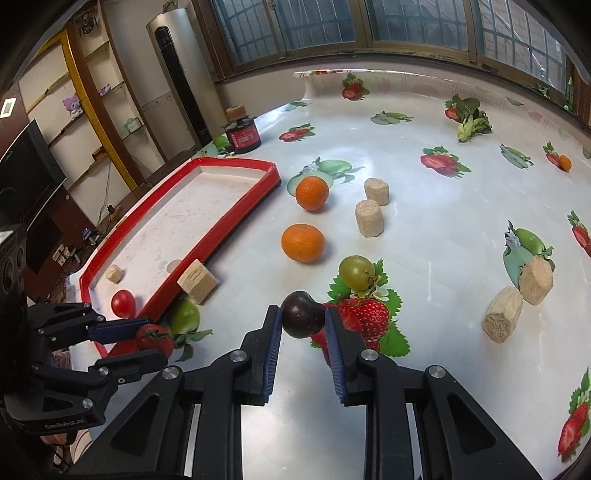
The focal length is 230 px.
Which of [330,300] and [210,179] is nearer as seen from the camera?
[330,300]

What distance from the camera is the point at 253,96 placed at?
154.5 centimetres

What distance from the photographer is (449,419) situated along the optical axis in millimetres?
42

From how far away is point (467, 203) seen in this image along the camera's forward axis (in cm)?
20.1

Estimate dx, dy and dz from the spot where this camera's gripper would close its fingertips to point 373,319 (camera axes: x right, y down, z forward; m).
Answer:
(0.052, 0.011, 0.026)

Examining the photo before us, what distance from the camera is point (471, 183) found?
0.719ft

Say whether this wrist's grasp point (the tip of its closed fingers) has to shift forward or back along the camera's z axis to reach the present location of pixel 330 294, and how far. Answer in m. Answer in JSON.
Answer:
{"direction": "forward", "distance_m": 0.047}

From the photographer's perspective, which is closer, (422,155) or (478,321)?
(478,321)

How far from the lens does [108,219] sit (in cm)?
139.5

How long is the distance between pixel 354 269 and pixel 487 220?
0.553 ft

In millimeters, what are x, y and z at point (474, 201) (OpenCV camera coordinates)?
(199, -60, 200)

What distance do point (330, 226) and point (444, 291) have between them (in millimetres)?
124

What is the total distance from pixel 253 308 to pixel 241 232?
9.6 centimetres

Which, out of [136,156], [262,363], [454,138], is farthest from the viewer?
[136,156]

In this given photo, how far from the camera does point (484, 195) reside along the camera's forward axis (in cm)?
20.3

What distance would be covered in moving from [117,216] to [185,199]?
5.765 feet

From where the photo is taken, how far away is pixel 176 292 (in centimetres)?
19.5

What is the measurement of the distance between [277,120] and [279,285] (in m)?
0.446

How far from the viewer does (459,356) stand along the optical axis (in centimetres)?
12.0

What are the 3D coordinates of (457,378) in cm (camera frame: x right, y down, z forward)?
(10.7, 8.5, 11.1)

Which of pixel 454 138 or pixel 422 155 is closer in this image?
pixel 422 155

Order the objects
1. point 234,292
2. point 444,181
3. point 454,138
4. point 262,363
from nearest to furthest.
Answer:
point 262,363 < point 234,292 < point 444,181 < point 454,138

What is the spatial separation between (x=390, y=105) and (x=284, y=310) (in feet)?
1.736

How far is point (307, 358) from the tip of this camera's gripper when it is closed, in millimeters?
41

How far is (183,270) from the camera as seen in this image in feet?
0.642

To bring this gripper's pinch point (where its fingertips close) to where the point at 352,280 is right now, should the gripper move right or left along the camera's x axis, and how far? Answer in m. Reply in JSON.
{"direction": "right", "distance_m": 0.036}

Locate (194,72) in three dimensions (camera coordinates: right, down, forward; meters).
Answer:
(-0.869, -1.469, 1.238)
